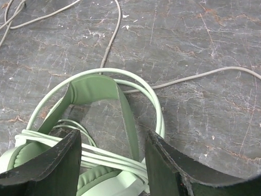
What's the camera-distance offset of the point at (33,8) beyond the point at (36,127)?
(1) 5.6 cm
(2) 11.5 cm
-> (2) 11.5 cm
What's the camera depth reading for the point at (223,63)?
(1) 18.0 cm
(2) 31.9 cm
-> (2) 31.9 cm
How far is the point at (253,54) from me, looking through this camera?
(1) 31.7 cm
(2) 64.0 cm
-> (1) 31.7 cm
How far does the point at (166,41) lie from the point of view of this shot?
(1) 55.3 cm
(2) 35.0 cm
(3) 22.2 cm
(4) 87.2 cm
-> (2) 35.0 cm
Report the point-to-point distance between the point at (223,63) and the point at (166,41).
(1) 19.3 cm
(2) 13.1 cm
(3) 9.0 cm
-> (3) 9.0 cm
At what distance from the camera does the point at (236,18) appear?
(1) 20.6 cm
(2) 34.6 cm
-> (2) 34.6 cm
